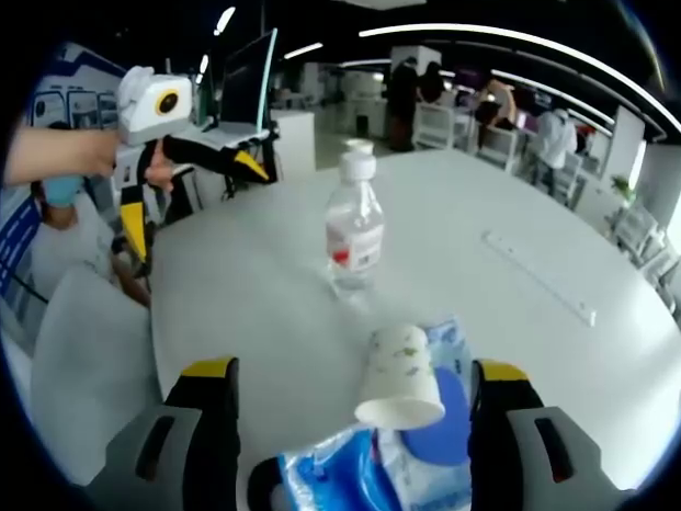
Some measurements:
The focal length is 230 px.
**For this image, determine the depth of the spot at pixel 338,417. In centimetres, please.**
18.6 cm from the camera.

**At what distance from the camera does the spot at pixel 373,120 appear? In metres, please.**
Looks like 3.615 m.

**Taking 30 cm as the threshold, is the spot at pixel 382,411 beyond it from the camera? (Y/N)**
N

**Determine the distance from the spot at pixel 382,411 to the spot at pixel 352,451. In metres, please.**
Best guess: 0.041 m.

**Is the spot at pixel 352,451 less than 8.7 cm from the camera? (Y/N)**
N

